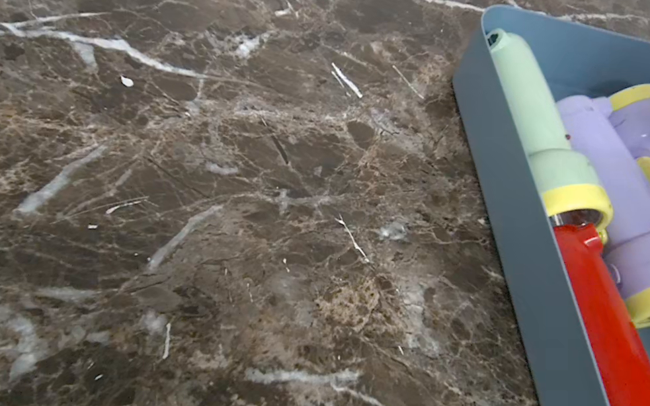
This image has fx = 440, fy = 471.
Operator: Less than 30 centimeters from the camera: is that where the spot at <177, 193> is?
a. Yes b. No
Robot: a.
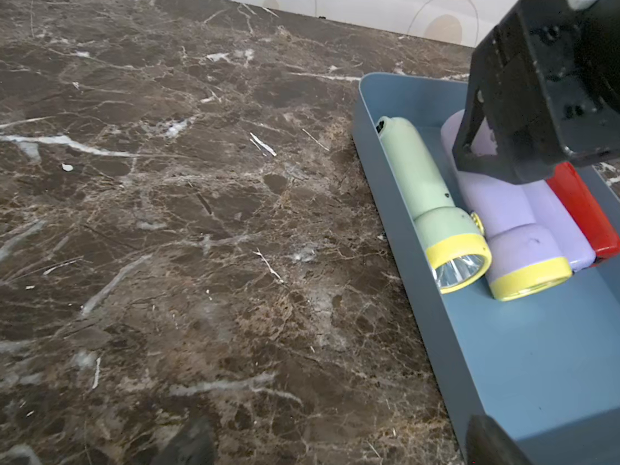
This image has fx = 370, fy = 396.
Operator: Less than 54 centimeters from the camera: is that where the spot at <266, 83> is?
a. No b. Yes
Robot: b.
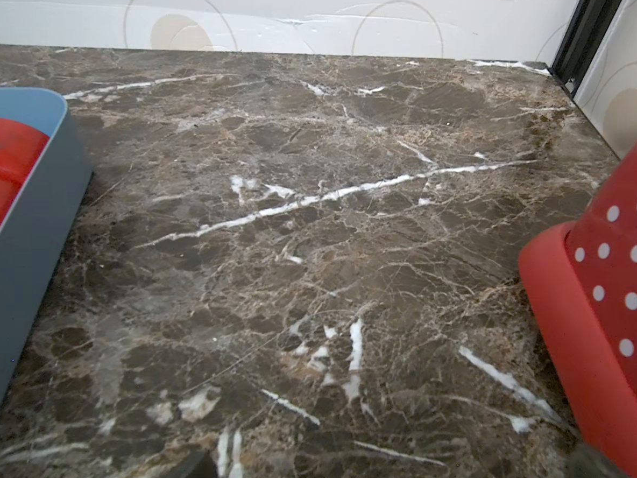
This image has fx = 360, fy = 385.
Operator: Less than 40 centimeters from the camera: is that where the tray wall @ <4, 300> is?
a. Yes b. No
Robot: a.
